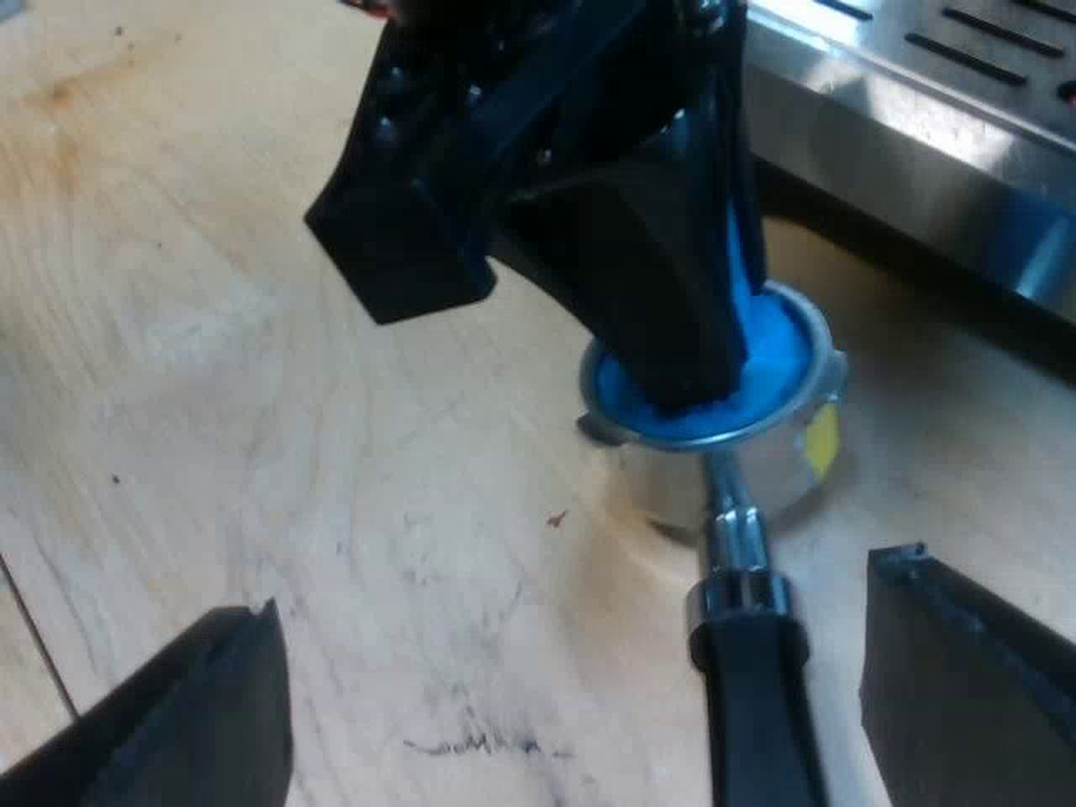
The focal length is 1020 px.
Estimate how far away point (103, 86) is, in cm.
45.0
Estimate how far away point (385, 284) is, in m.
0.151
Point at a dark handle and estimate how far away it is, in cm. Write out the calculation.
Location: (748, 656)
Endpoints: (711, 719), (807, 707)
Size in pixels = √((807 - 711)² + (719 - 707)²) = 97 px
True size ≈ 2.0 cm
Depth = focal length · true size / size in pixels = 1020 · 2.0 / 97 = 21.0 cm
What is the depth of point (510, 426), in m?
0.293
